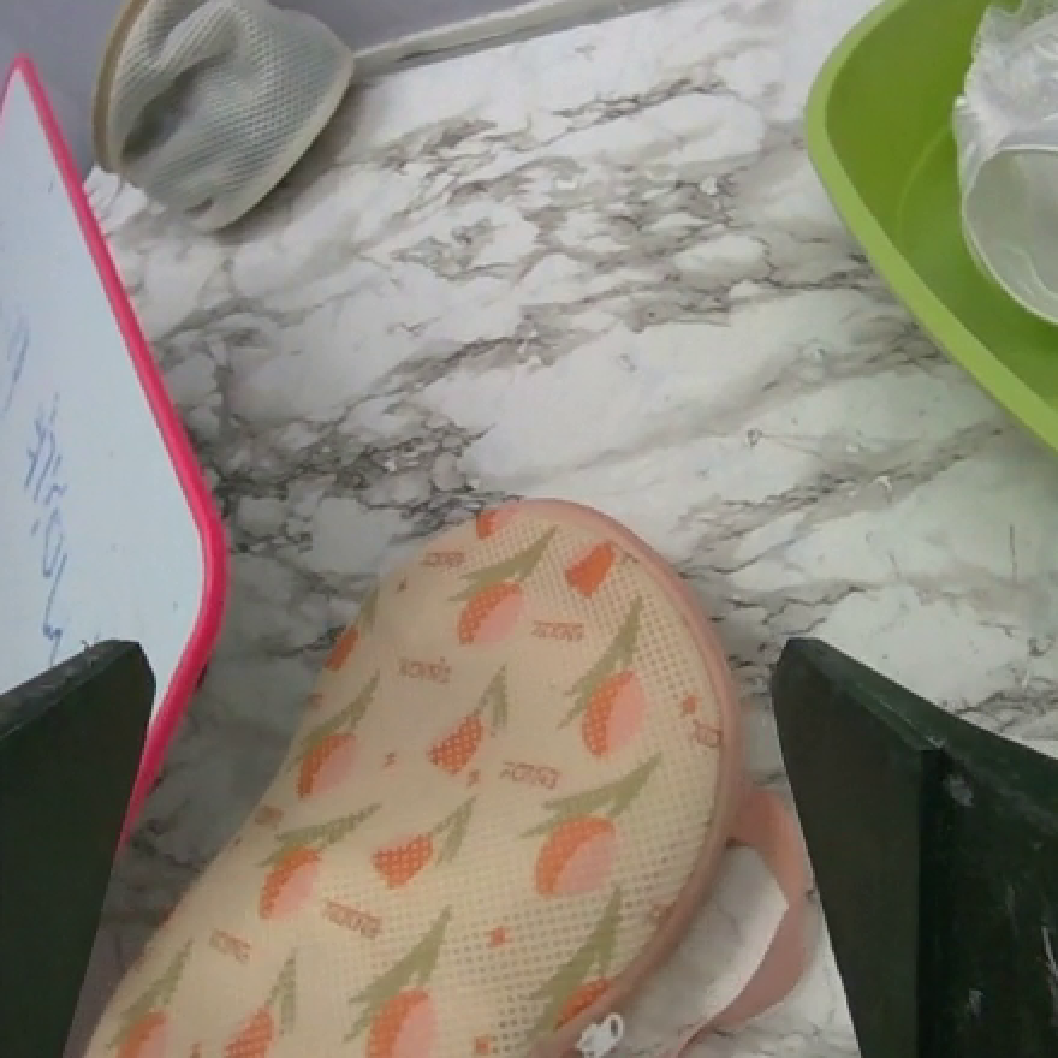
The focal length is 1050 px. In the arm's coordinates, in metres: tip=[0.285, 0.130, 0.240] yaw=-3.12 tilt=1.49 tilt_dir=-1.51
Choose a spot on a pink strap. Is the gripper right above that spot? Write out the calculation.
Pink strap: pixel (768, 830)
Spot straight below the gripper: (843, 962)
Error right in the image ≈ -0.016 m
Error up in the image ≈ 0.043 m
Image right, in the arm's axes = (cos(yaw), sin(yaw)) = (cos(-3.12), sin(-3.12)) = (-1.000, -0.022)
Image up, in the arm's axes = (-sin(yaw), cos(yaw)) = (0.022, -1.000)
Move = error right * image right + error up * image up = -0.016 * (-1.000, -0.022) + 0.043 * (0.022, -1.000) = (0.017, -0.043) m
New position = tip + move = (0.285, 0.130) + (0.017, -0.043) = (0.302, 0.087) m
Length of the move = sqrt(0.017^2 + (-0.043)^2) = 0.046 m
Lined up (within 0.02 m)? 0.046 >= 0.02, so no
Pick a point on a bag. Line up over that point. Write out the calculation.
Bag: pixel (414, 938)
Spot straight below the gripper: (843, 962)
Error right in the image ≈ -0.121 m
Error up in the image ≈ 0.012 m
Image right, in the arm's axes = (cos(yaw), sin(yaw)) = (cos(-3.12), sin(-3.12)) = (-1.000, -0.022)
Image up, in the arm's axes = (-sin(yaw), cos(yaw)) = (0.022, -1.000)
Move = error right * image right + error up * image up = -0.121 * (-1.000, -0.022) + 0.012 * (0.022, -1.000) = (0.121, -0.009) m
New position = tip + move = (0.285, 0.130) + (0.121, -0.009) = (0.406, 0.121) m
Length of the move = sqrt(0.121^2 + (-0.009)^2) = 0.121 m
Lined up before the move (within 0.02 m)? 0.121 >= 0.02, so no
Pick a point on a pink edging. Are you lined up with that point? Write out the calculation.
Pink edging: pixel (116, 296)
Spot straight below the gripper: (843, 962)
Error right in the image ≈ -0.177 m
Error up in the image ≈ 0.218 m
Image right, in the arm's axes = (cos(yaw), sin(yaw)) = (cos(-3.12), sin(-3.12)) = (-1.000, -0.022)
Image up, in the arm's axes = (-sin(yaw), cos(yaw)) = (0.022, -1.000)
Move = error right * image right + error up * image up = -0.177 * (-1.000, -0.022) + 0.218 * (0.022, -1.000) = (0.182, -0.214) m
New position = tip + move = (0.285, 0.130) + (0.182, -0.214) = (0.467, -0.084) m
Length of the move = sqrt(0.182^2 + (-0.214)^2) = 0.281 m
Lined up (within 0.02 m)? 0.281 >= 0.02, so no
